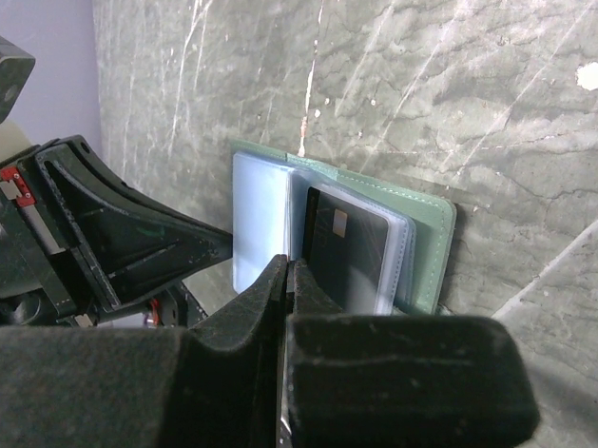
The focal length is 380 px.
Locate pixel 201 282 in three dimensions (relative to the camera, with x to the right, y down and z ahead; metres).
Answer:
(-0.088, 0.053, 0.337)

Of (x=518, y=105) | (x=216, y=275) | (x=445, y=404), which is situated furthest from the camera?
(x=216, y=275)

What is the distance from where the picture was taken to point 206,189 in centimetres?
29.9

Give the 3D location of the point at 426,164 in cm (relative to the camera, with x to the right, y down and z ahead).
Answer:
(4.8, -2.2, 13.9)

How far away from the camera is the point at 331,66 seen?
171 millimetres

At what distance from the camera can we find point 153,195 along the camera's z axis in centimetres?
41.2

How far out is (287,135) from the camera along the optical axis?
0.205m

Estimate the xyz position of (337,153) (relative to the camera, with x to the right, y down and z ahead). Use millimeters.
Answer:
(18, -33, 176)

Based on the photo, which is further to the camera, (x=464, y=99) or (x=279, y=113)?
(x=279, y=113)

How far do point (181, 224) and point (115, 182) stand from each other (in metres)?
0.050

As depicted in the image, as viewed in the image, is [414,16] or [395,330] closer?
[395,330]

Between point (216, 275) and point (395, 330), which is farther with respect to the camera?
point (216, 275)

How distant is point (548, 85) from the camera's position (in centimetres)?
10.4

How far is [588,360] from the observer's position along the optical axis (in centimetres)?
10.6

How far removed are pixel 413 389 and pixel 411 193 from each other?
0.121 m

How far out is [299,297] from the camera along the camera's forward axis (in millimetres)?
99

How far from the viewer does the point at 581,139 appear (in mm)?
100

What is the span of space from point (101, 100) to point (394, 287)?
1.862 ft

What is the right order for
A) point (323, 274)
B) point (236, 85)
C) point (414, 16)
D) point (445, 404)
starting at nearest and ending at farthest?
point (445, 404), point (414, 16), point (323, 274), point (236, 85)

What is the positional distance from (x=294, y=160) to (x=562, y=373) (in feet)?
0.480

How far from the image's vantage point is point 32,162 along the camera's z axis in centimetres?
18.7

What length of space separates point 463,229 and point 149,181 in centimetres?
36.8
